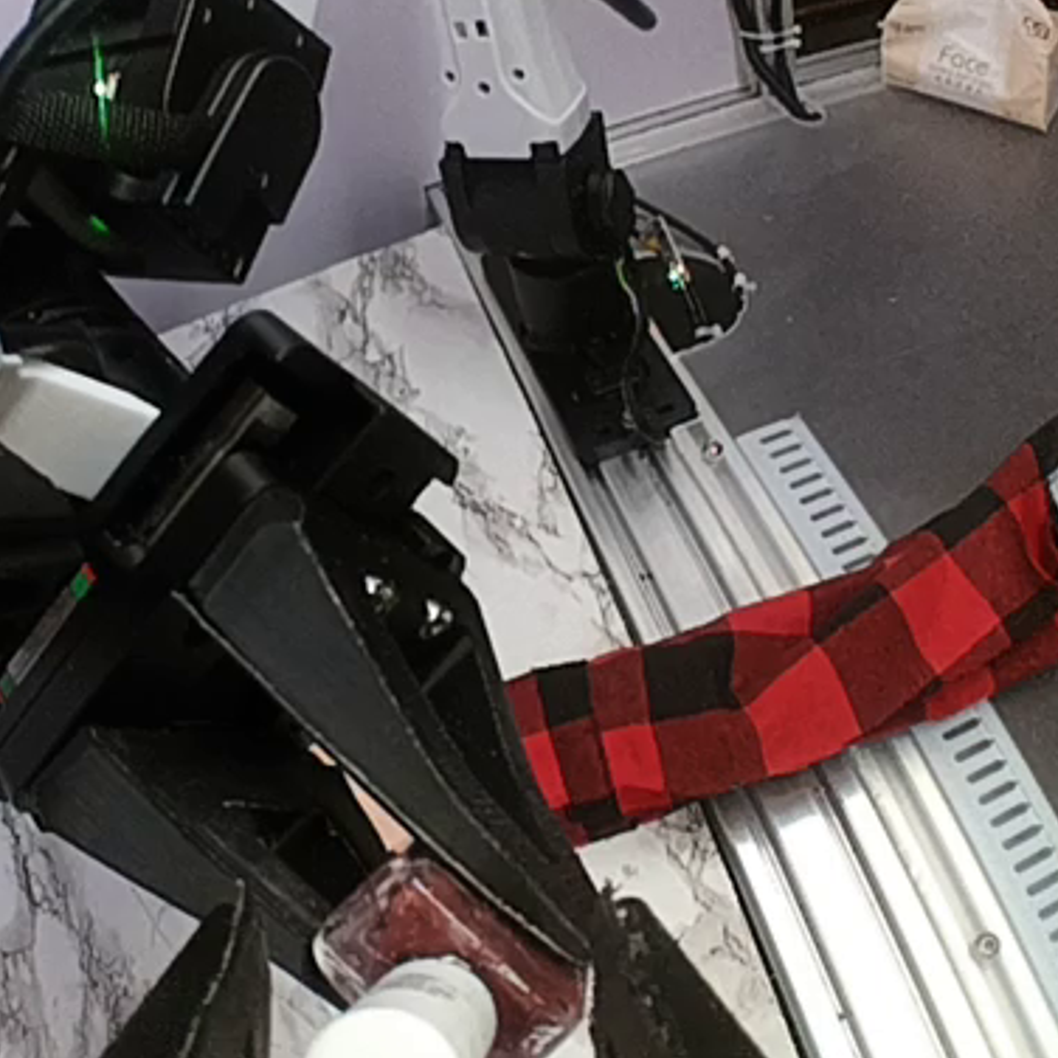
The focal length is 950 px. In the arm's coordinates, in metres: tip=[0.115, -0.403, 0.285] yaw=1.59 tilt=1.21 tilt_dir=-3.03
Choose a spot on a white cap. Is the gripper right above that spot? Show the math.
White cap: at (412, 1045)
Going straight down, the gripper lands at: (450, 965)
Offset right in the picture: about 0.001 m
Offset up in the picture: about -0.012 m
Picture right, in the arm's axes = (cos(yaw), sin(yaw)) = (cos(1.59), sin(1.59)) = (-0.019, 1.000)
Picture up, in the arm's axes = (-sin(yaw), cos(yaw)) = (-1.000, -0.019)
Move = offset right * picture right + offset up * picture up = 0.001 * (-0.019, 1.000) + (-0.012) * (-1.000, -0.019) = (0.012, 0.001) m
Goal = tip + move = (0.115, -0.403) + (0.012, 0.001) = (0.127, -0.402) m
Length of the move = sqrt(0.012^2 + 0.001^2) = 0.012 m
Lined up (within 0.02 m)? 0.012 < 0.02, so yes
